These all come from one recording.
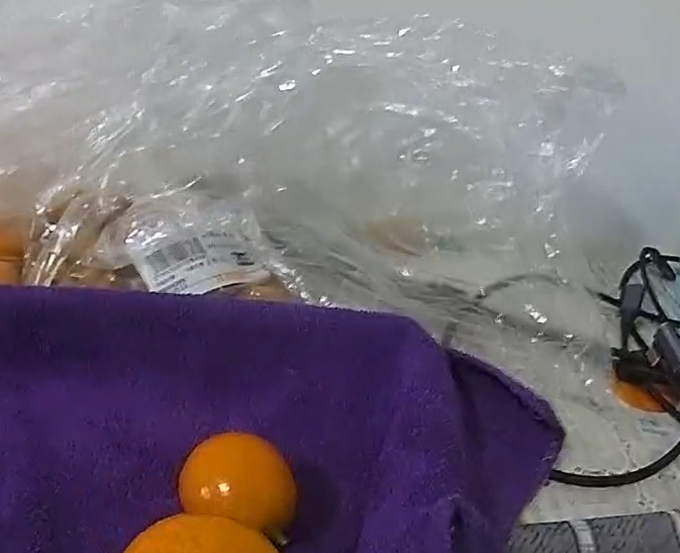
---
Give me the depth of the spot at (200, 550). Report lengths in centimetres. 9.8 cm
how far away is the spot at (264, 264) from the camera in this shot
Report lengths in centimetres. 24.5 cm
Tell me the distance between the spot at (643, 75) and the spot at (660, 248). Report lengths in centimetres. 12.3 cm
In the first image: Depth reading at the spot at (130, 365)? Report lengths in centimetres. 20.9 cm
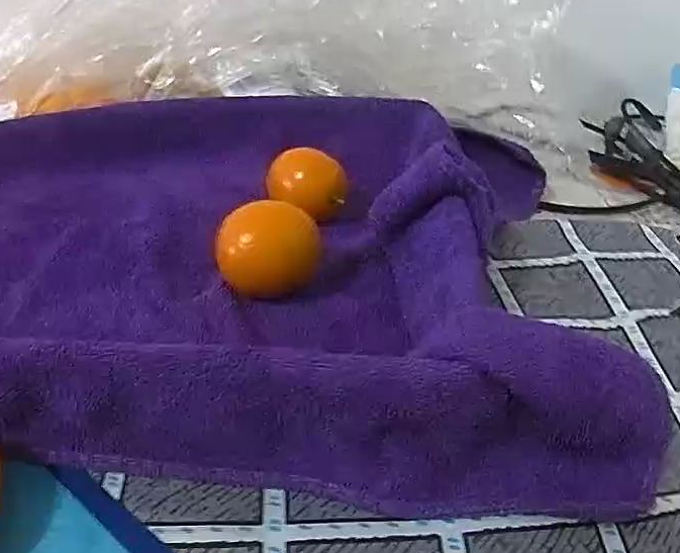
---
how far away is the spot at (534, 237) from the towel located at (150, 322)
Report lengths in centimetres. 15.9 cm
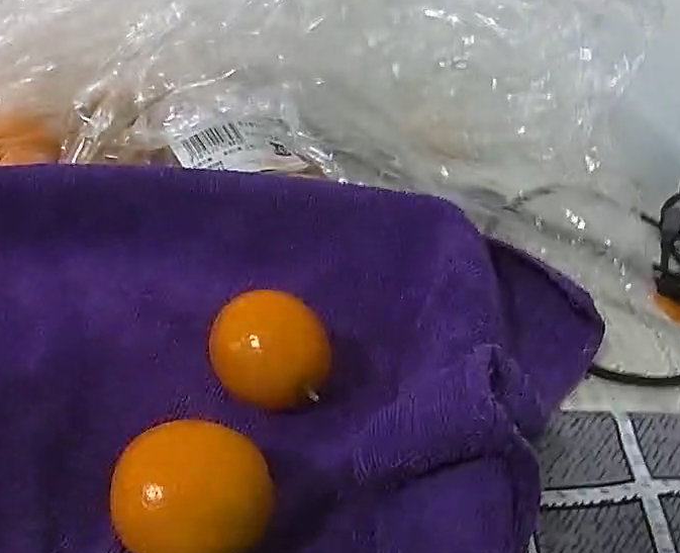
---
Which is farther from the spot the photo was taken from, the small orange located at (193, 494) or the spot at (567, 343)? The spot at (567, 343)
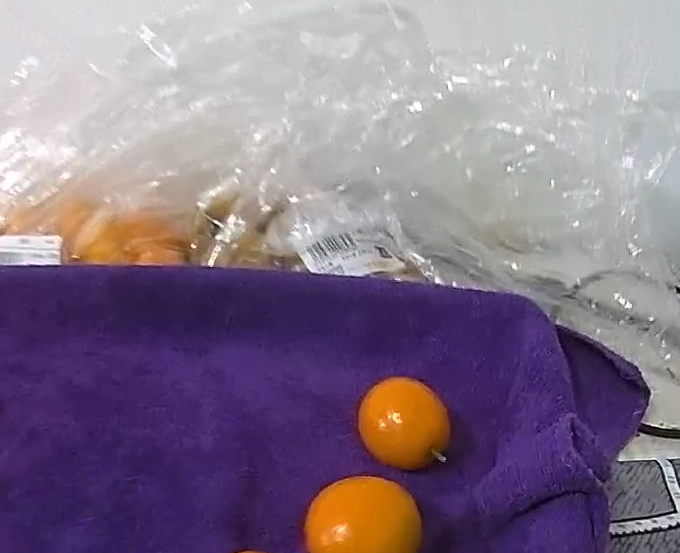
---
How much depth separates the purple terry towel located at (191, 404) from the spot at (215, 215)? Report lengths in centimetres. 10.1 cm
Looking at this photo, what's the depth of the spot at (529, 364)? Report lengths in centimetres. 23.1 cm
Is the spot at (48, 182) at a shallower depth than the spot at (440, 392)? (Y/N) N
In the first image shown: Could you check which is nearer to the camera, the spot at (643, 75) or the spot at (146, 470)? The spot at (146, 470)
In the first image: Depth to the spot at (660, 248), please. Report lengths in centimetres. 41.3 cm
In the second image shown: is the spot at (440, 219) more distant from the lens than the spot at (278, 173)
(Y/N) N
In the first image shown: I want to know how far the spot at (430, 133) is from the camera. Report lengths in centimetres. 28.4 cm
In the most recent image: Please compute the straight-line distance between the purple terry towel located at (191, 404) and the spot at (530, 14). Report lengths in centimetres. 32.5 cm
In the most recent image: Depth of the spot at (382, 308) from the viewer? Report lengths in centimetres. 26.7 cm
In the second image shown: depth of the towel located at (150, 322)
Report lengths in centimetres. 19.4 cm
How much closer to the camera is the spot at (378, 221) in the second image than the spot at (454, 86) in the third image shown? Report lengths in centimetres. 6.8 cm
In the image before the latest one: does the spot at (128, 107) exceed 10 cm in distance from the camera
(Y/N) Y
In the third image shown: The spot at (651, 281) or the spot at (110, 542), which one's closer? The spot at (110, 542)
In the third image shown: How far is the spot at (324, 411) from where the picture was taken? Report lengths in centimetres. 16.6 cm
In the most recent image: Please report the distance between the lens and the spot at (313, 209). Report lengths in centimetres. 31.2 cm
